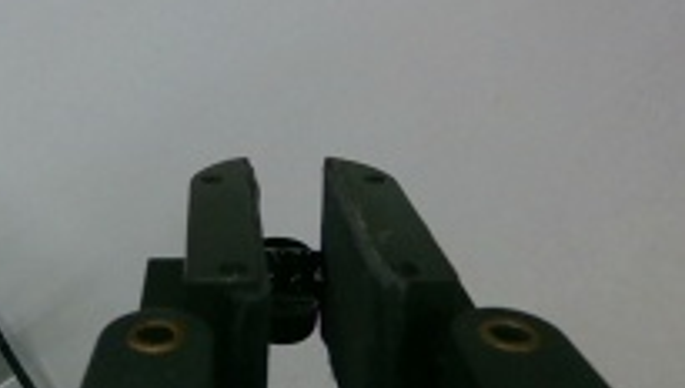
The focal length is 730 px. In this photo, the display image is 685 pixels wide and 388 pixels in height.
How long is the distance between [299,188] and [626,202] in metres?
0.097

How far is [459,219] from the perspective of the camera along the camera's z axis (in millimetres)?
224

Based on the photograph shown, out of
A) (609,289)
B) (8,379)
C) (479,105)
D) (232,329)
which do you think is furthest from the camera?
(479,105)

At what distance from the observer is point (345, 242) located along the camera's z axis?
91mm

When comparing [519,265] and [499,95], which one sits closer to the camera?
[519,265]

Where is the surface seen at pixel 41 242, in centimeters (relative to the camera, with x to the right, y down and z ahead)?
(-9.2, 1.5, 21.2)

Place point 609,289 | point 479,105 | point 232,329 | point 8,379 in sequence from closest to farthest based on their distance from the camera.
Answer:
point 232,329 → point 8,379 → point 609,289 → point 479,105

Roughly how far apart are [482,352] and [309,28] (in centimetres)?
20.5

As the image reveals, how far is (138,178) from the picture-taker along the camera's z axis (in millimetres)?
225

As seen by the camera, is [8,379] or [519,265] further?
[519,265]

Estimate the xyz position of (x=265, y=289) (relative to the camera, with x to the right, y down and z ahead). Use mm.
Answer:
(-9, 10, 79)

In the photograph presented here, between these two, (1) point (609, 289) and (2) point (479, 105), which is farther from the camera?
(2) point (479, 105)

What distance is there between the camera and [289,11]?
0.867ft

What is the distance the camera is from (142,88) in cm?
24.3

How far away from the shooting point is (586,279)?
21.7 centimetres

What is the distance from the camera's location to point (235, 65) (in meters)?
0.250

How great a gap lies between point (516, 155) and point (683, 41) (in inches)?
3.18

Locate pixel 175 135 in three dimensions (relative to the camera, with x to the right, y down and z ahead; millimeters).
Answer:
(-55, -19, 234)

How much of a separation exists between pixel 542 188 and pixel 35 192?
0.158 metres

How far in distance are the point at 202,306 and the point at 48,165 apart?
0.169 meters

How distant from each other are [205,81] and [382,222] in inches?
6.69

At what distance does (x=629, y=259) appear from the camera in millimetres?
222

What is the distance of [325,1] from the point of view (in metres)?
0.268
